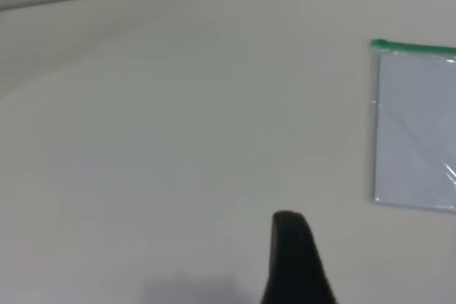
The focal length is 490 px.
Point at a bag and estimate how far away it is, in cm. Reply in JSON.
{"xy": [420, 128], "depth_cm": 66.0}
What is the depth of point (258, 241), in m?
0.637
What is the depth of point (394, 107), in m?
0.671
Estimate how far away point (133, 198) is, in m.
0.661
